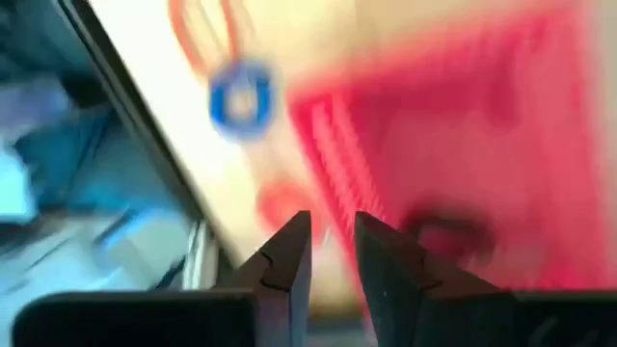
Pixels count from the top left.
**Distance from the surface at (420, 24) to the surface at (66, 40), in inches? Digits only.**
11.1

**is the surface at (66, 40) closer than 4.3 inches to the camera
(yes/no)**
no

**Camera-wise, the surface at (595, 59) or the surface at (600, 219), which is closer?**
surface at (595, 59)

